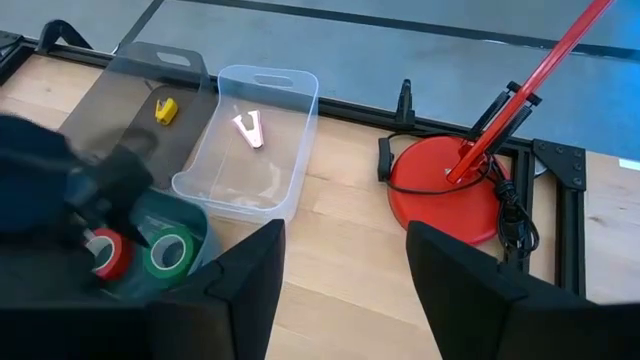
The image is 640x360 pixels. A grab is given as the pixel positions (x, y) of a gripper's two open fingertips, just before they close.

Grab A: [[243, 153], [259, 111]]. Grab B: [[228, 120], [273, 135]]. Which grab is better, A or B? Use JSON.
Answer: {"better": "B", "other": "blocked"}

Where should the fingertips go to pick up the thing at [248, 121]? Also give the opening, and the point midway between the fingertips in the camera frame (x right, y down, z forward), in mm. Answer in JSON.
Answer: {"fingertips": [[228, 124], [271, 134]], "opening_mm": 72, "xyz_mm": [-102, -74, 485]}

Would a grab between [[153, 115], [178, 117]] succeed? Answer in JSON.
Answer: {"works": true}

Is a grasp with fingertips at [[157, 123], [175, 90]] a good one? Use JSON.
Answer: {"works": false, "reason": "slips"}

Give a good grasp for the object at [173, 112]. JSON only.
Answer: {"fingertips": [[151, 123], [182, 102]]}

